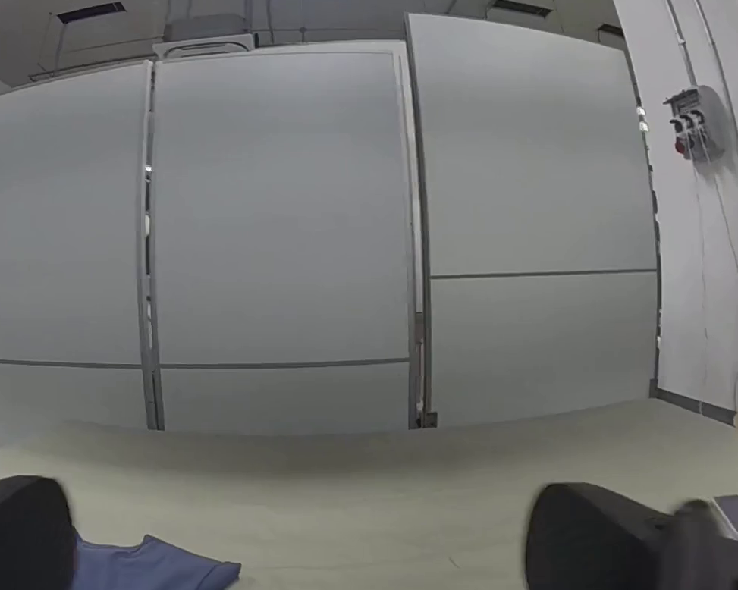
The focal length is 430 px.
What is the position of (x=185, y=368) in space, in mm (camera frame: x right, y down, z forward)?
(-676, 279, 1487)

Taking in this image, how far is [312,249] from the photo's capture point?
154.6 centimetres

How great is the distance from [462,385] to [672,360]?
1.737 meters

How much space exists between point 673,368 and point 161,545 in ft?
9.424

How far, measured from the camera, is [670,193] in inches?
89.69

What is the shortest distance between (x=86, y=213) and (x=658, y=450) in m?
2.009

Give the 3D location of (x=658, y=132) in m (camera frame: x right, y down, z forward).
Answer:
(1.915, -1.009, 2.289)

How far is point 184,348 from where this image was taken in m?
1.484

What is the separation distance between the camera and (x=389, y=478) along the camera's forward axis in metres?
0.889

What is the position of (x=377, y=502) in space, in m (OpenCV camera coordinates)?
(0.026, 0.406, 0.786)

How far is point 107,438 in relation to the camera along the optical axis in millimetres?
988

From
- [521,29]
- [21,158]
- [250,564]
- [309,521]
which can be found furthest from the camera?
[521,29]

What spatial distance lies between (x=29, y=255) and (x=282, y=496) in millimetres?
1431

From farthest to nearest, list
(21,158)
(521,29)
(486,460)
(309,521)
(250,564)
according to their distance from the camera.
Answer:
(521,29) → (21,158) → (486,460) → (309,521) → (250,564)

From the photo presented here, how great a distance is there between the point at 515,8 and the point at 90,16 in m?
7.282

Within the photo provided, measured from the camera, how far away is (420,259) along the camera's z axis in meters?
1.617

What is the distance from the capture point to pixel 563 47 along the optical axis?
1.677 meters

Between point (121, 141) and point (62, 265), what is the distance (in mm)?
548

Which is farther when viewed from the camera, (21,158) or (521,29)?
(521,29)

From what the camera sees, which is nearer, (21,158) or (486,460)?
(486,460)

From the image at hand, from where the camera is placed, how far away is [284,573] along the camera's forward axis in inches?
21.90

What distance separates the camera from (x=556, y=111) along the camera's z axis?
1674 mm
